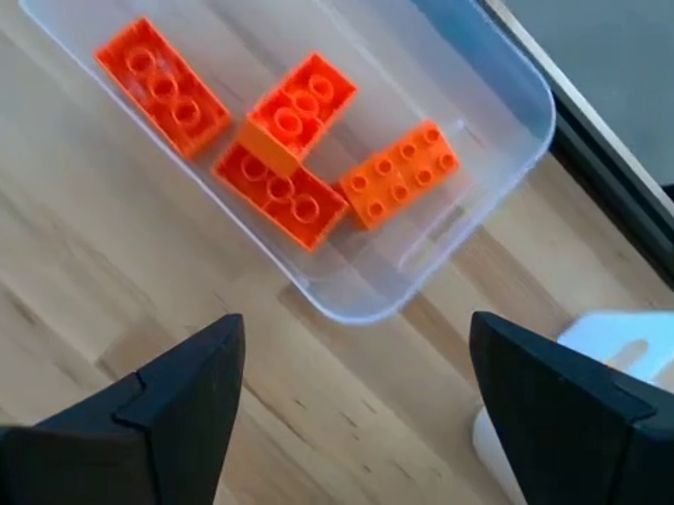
**From the wrist camera view, is the orange block near <139, 61> on the gripper's left side?**
yep

**From the wrist camera view, is the orange brick near <412, 167> on the gripper's left side?**
nope

**what is distance of the orange block near <139, 61> to the camera
(in centimeters) Just the number.**
22.4

**From the tips of the fingers, how far forward along the approach axis is the orange brick near <412, 167> (centimeters)? Just the number.**
15.4

**Along the gripper frame's vertical axis, how far is the orange block near <139, 61> from where the gripper points (centimeters)? Just the number. Use signs: + is up.**
+6.6

